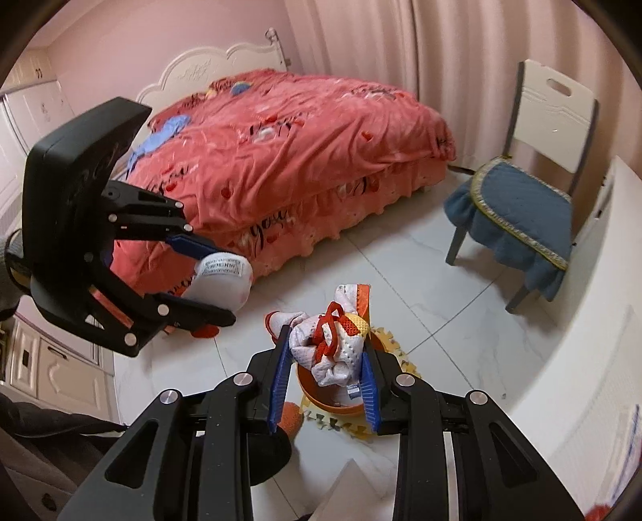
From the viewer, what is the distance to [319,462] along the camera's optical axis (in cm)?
65.6

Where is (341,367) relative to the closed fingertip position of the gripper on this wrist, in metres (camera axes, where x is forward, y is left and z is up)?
(-0.036, -0.007, -0.001)

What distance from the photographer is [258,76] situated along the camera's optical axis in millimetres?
1743

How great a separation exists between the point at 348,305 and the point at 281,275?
1.029 meters

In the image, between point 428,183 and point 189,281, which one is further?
point 428,183

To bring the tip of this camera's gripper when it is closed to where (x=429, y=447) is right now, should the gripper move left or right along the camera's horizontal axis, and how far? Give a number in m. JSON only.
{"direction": "right", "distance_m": 0.026}

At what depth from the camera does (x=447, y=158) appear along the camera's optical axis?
1.019 meters

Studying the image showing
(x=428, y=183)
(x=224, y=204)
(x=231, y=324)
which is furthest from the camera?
(x=428, y=183)

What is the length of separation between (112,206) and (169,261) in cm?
73.8

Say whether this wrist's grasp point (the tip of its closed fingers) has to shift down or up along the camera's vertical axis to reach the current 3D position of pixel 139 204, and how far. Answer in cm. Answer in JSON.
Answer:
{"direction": "up", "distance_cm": 8.8}

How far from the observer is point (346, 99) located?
91.3 cm

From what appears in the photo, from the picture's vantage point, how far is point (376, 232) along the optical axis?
3.841ft

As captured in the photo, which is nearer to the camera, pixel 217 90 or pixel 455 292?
pixel 455 292

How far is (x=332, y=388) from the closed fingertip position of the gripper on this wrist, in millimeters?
675

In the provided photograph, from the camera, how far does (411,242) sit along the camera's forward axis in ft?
3.616

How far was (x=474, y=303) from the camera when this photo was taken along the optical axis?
87.2cm

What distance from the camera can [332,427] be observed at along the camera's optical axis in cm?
71.7

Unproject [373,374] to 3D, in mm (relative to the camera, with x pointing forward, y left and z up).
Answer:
(81, -19, -36)

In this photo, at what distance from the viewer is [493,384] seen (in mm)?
674

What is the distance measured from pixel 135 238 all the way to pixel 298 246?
2.957 feet

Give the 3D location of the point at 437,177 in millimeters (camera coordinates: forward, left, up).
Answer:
(1141, -619, 504)

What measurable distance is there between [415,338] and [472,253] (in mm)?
517

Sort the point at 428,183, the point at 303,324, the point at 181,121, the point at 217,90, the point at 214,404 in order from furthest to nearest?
the point at 217,90 > the point at 181,121 > the point at 428,183 > the point at 303,324 > the point at 214,404

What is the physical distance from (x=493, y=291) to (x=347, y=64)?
193.5 cm

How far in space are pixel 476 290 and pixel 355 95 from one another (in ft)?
3.401

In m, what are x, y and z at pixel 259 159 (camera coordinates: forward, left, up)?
(0.740, 0.200, 0.373)

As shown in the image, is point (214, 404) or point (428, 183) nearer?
point (214, 404)
